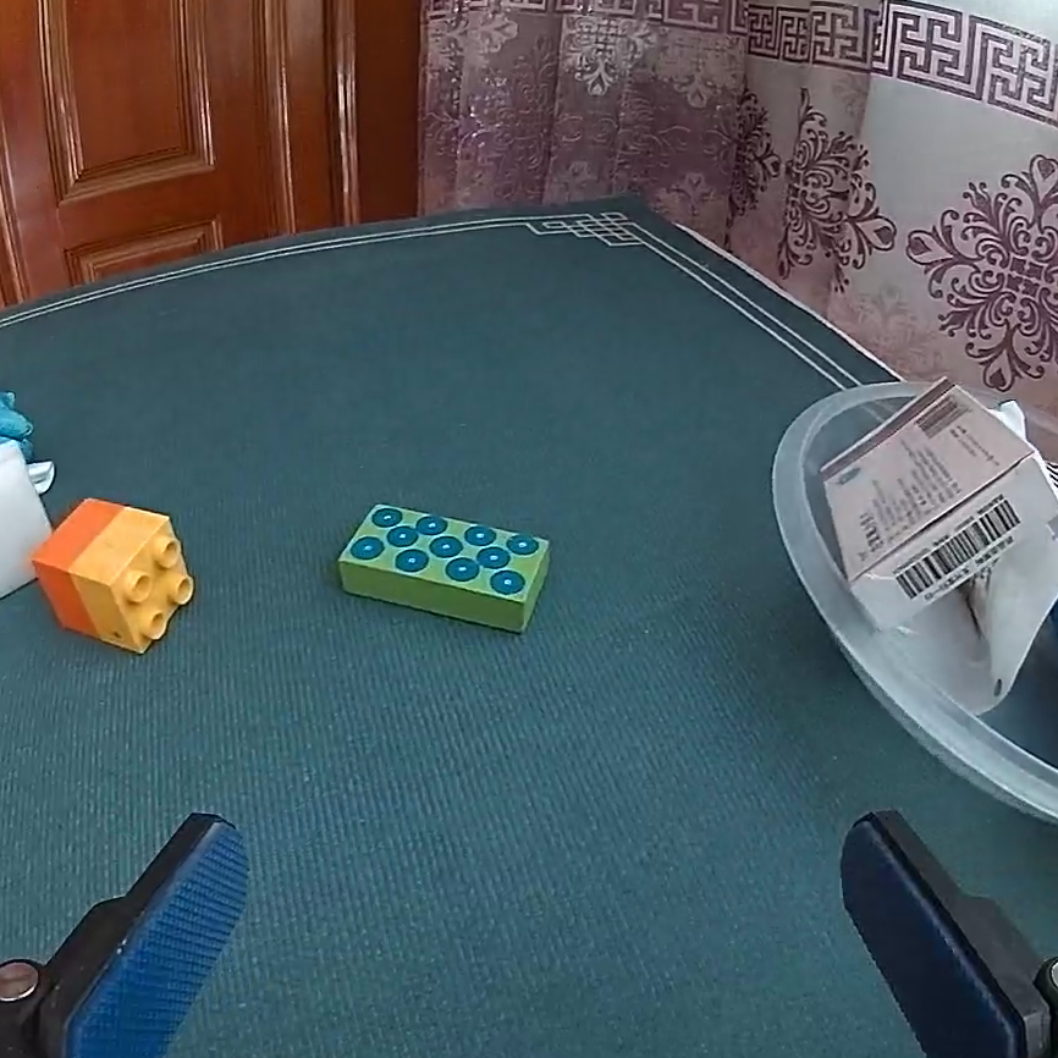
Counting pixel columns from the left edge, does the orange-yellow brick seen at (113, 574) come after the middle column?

No.

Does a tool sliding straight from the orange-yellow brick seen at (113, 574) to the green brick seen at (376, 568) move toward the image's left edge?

No.

